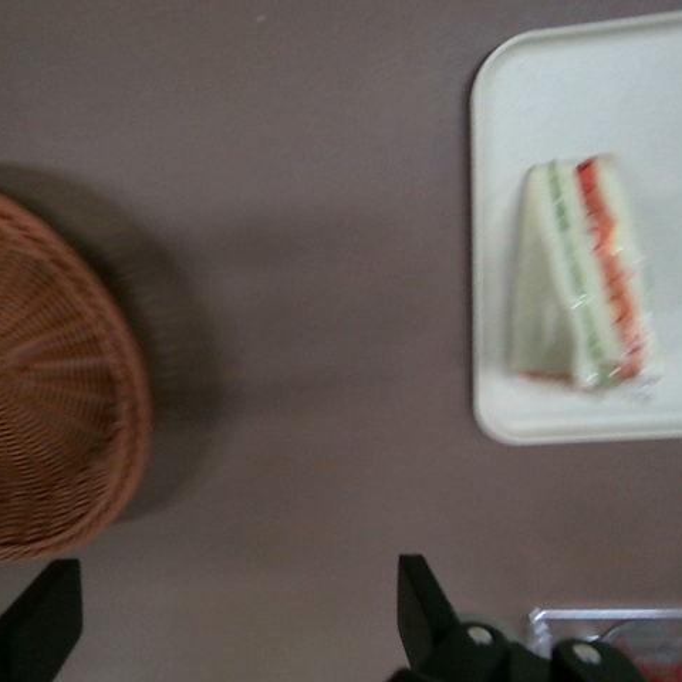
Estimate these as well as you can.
<question>If each half of the frame held a separate inventory, which half's inventory, right or left, would be missing the sandwich?</question>
<answer>Left</answer>
<question>Should the operator aim the camera further right or left to frame the sandwich in the middle?</question>
<answer>Right</answer>
<question>If you faced the camera, which of your ears, left or right, would be farther from the cream tray at pixel column 655, row 84?</question>
<answer>Right</answer>
